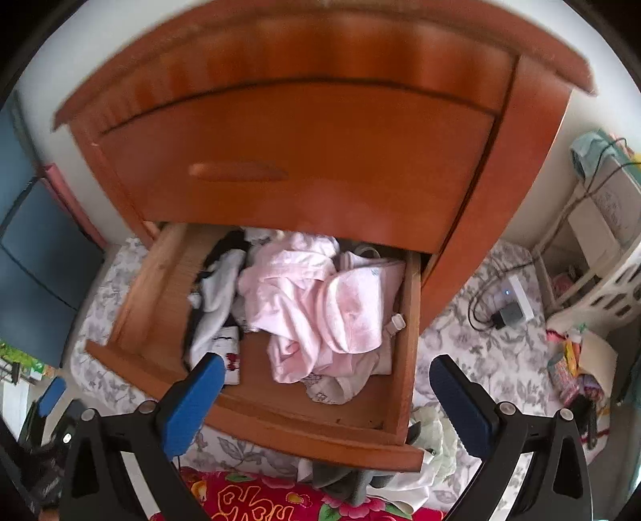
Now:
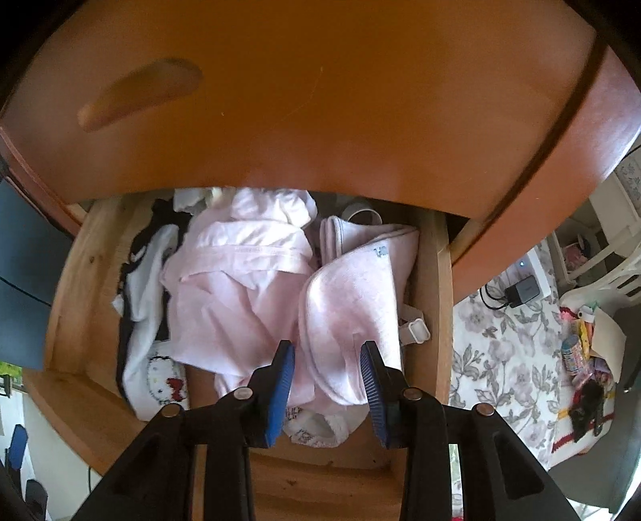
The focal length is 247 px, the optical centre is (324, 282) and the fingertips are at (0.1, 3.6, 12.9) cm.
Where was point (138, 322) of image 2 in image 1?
[209, 312]
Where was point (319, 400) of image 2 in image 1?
[334, 365]
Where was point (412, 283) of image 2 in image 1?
[400, 299]
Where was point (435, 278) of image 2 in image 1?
[410, 292]
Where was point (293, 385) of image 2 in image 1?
[319, 349]
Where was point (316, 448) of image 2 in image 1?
[328, 405]
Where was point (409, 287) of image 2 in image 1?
[398, 301]
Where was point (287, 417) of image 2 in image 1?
[311, 381]
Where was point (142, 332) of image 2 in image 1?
[214, 319]
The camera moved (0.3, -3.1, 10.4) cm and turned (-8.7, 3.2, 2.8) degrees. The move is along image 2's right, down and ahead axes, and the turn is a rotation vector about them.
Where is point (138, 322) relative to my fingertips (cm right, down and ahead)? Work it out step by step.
Same point in image 1: (209, 312)
Lens distortion: too large to triangulate
Depth ≈ 15.2 cm
Right of the camera ≈ -14.7 cm
Down from the camera ≈ 3.1 cm
Offset = (right, down, depth) − fingertips = (-14.7, 3.1, 15.2) − (0.1, 3.6, 12.9) = (-14.8, -0.5, 2.3) cm
Is that point where the fingertips would close? no
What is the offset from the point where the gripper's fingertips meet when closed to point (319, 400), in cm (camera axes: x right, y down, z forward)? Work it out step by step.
Same point in image 1: (334, 365)
Lens distortion: too large to triangulate
Depth ≈ 14.6 cm
Right of the camera ≈ -0.3 cm
Down from the camera ≈ 7.5 cm
Offset = (right, down, depth) − fingertips = (-0.3, 7.5, 14.6) − (0.1, 3.6, 12.9) = (-0.4, 3.9, 1.7) cm
Is that point where the fingertips would close? no
